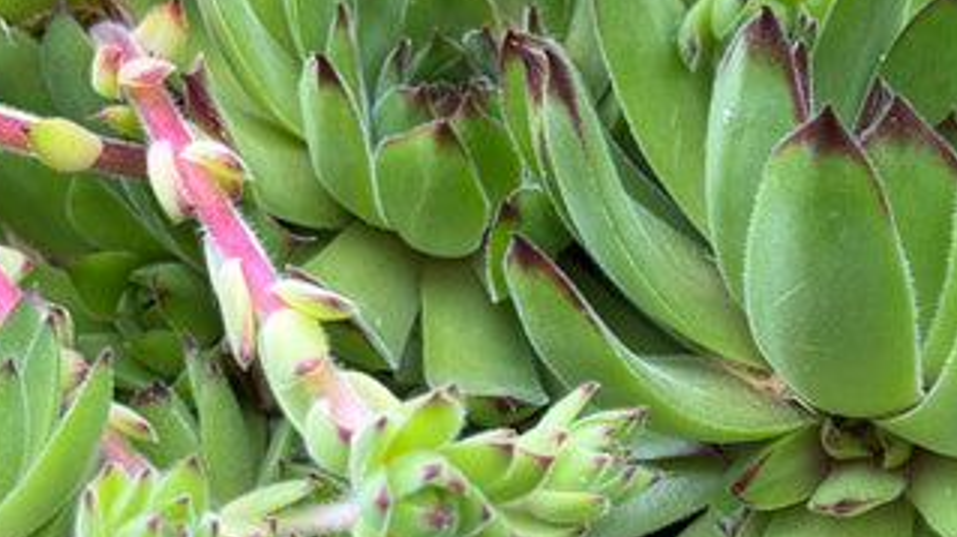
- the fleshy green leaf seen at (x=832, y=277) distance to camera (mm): 256
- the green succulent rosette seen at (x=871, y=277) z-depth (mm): 256
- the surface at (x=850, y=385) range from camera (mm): 265
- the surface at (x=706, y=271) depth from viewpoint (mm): 282
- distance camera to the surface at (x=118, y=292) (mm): 298
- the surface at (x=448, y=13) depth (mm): 290
